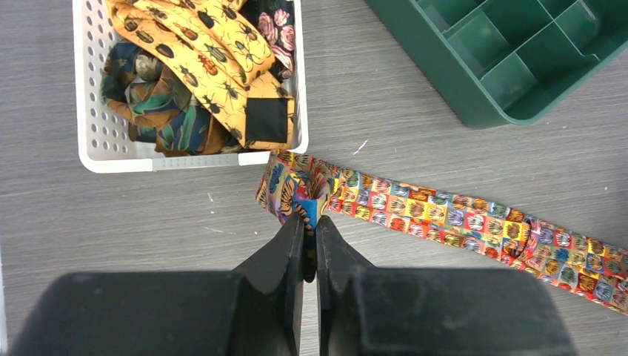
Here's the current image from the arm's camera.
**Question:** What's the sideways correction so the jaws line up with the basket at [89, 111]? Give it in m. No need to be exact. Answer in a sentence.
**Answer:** The off-center distance of the basket at [89, 111] from the gripper centerline is 0.21 m left.

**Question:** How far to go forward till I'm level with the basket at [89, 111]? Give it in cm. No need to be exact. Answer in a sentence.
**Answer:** Along where the gripper points, the separation between its tips and the basket at [89, 111] is 16 cm.

